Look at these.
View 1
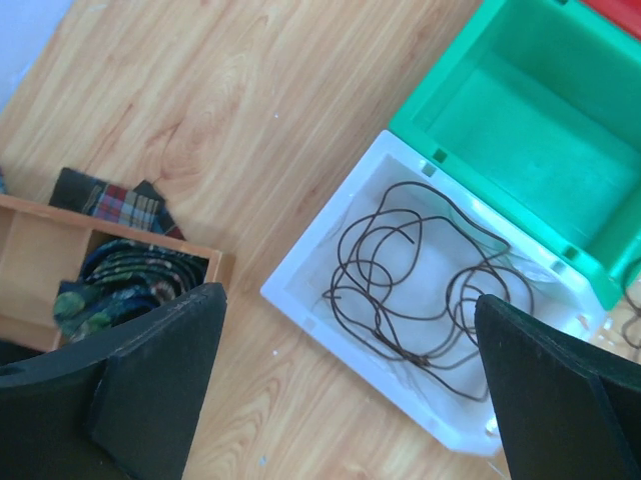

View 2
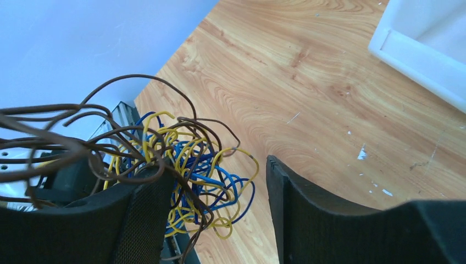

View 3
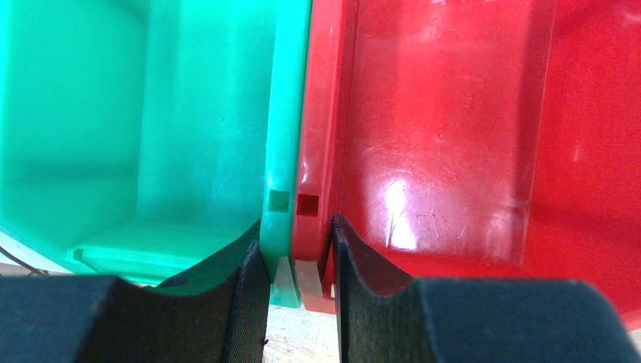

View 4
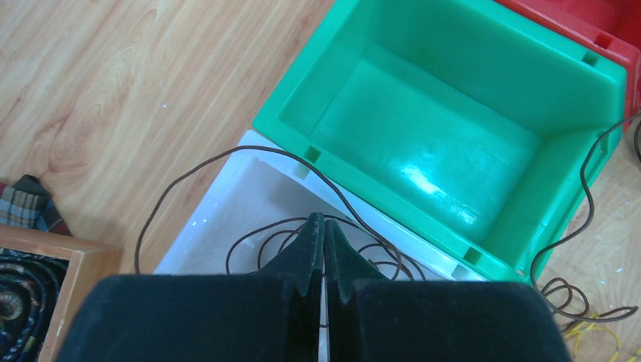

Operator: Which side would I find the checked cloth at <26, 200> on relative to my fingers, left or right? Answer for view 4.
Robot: left
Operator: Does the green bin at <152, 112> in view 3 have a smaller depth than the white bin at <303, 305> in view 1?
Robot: yes
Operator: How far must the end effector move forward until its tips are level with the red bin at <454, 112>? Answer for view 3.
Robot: 2.2 inches
